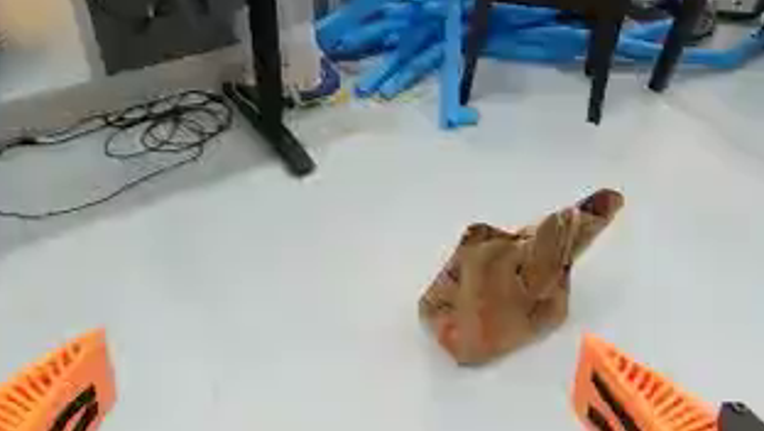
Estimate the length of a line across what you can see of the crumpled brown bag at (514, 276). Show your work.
True size ≈ 36.0 cm
Edges: (458, 361), (560, 208)
Apparent size = √((560 - 458)² + (361 - 208)²) = 184 px
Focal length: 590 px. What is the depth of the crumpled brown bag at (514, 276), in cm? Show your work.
Depth = focal length · true size / apparent size = 590 · 36.0 / 184 = 115.4 cm
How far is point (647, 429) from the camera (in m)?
0.14
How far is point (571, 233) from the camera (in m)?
1.12
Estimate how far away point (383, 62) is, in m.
2.10
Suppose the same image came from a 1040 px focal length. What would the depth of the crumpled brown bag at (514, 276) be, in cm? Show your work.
Depth = focal length · true size / apparent size = 1040 · 36.0 / 184 = 203.5 cm
